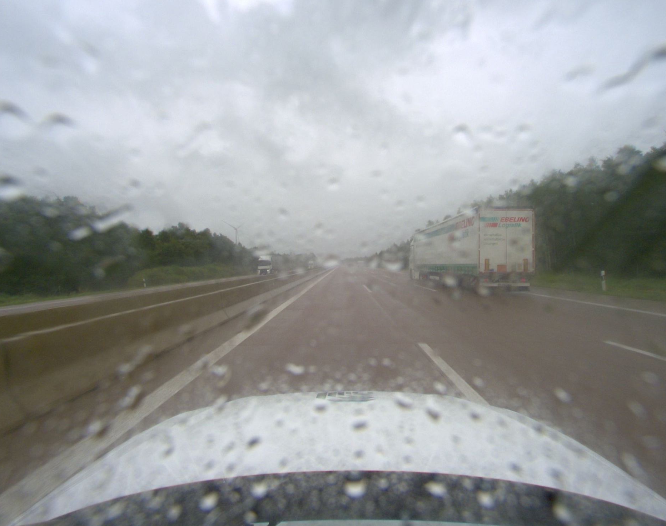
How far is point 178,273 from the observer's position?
57.0 m

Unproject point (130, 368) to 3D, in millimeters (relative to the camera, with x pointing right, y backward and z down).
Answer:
(-2908, -5075, 1506)

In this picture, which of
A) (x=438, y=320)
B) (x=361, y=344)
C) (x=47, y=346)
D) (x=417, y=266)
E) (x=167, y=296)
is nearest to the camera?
(x=47, y=346)

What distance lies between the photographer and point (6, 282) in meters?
48.2

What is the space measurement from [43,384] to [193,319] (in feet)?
12.5

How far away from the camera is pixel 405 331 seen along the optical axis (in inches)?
303

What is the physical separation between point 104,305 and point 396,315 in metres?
7.44

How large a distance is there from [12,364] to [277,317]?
6816 millimetres

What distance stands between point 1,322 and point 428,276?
22.9 meters

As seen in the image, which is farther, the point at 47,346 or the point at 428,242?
the point at 428,242

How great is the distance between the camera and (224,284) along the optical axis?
53.5 feet

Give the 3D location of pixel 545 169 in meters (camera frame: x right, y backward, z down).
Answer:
(8.72, -13.99, -3.77)

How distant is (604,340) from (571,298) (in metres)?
8.58

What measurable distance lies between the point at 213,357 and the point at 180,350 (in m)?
0.92

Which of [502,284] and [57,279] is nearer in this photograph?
[502,284]

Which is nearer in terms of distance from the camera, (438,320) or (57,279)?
(438,320)

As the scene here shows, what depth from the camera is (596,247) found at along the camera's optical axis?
116ft

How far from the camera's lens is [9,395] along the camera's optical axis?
3428mm

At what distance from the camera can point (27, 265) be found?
50.0 metres

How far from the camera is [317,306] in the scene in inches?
498

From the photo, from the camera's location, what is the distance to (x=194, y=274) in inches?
2393

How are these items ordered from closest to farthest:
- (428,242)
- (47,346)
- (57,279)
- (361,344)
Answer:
(47,346)
(361,344)
(428,242)
(57,279)

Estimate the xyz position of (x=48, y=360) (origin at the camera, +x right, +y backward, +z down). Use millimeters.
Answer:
(-3163, -3939, 1077)
